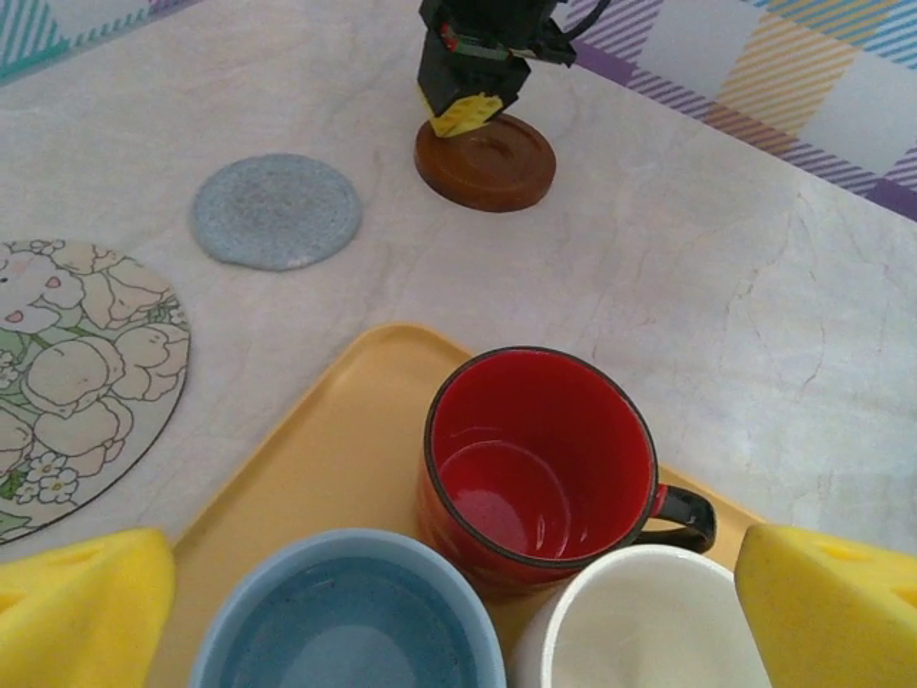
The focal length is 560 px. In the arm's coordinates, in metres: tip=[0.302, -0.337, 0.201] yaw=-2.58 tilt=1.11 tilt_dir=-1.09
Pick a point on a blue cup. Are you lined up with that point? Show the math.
Blue cup: at (354, 608)
Spot straight below the gripper: (393, 684)
Error right in the picture ≈ -0.018 m
Error up in the picture ≈ 0.027 m
Picture right, in the arm's axes = (cos(yaw), sin(yaw)) = (cos(-2.58), sin(-2.58)) = (-0.846, -0.533)
Picture up, in the arm's axes = (-sin(yaw), cos(yaw)) = (0.533, -0.846)
Move = error right · picture right + error up · picture up = -0.018 · (-0.846, -0.533) + 0.027 · (0.533, -0.846) = (0.030, -0.013) m
Target = tip + move = (0.302, -0.337) + (0.030, -0.013) = (0.332, -0.350) m
Distance to move = √(0.030² + (-0.013)²) = 0.033 m
Lined up (within 0.02 m)? 0.033 ≥ 0.02, so no
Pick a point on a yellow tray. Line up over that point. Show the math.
Yellow tray: at (338, 466)
Spot straight below the gripper: (393, 684)
Error right in the picture ≈ -0.032 m
Error up in the picture ≈ 0.093 m
Picture right, in the arm's axes = (cos(yaw), sin(yaw)) = (cos(-2.58), sin(-2.58)) = (-0.846, -0.533)
Picture up, in the arm's axes = (-sin(yaw), cos(yaw)) = (0.533, -0.846)
Move = error right · picture right + error up · picture up = -0.032 · (-0.846, -0.533) + 0.093 · (0.533, -0.846) = (0.077, -0.062) m
Target = tip + move = (0.302, -0.337) + (0.077, -0.062) = (0.379, -0.399) m
Distance to move = √(0.077² + (-0.062)²) = 0.099 m
Lined up already (within 0.02 m)? 0.099 ≥ 0.02, so no
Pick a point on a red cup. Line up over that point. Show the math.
Red cup: at (539, 480)
Spot straight below the gripper: (393, 684)
Error right in the picture ≈ 0.067 m
Error up in the picture ≈ 0.088 m
Picture right, in the arm's axes = (cos(yaw), sin(yaw)) = (cos(-2.58), sin(-2.58)) = (-0.846, -0.533)
Picture up, in the arm's axes = (-sin(yaw), cos(yaw)) = (0.533, -0.846)
Move = error right · picture right + error up · picture up = 0.067 · (-0.846, -0.533) + 0.088 · (0.533, -0.846) = (-0.010, -0.110) m
Target = tip + move = (0.302, -0.337) + (-0.010, -0.110) = (0.292, -0.447) m
Distance to move = √((-0.010)² + (-0.110)²) = 0.110 m
Lined up already (within 0.02 m)? 0.110 ≥ 0.02, so no
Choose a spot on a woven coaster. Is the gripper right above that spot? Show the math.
Woven coaster: at (281, 211)
Spot straight below the gripper: (393, 684)
Error right in the picture ≈ -0.088 m
Error up in the picture ≈ 0.267 m
Picture right, in the arm's axes = (cos(yaw), sin(yaw)) = (cos(-2.58), sin(-2.58)) = (-0.846, -0.533)
Picture up, in the arm's axes = (-sin(yaw), cos(yaw)) = (0.533, -0.846)
Move = error right · picture right + error up · picture up = -0.088 · (-0.846, -0.533) + 0.267 · (0.533, -0.846) = (0.217, -0.179) m
Target = tip + move = (0.302, -0.337) + (0.217, -0.179) = (0.519, -0.516) m
Distance to move = √(0.217² + (-0.179)²) = 0.281 m
Lined up (within 0.02 m)? 0.281 ≥ 0.02, so no
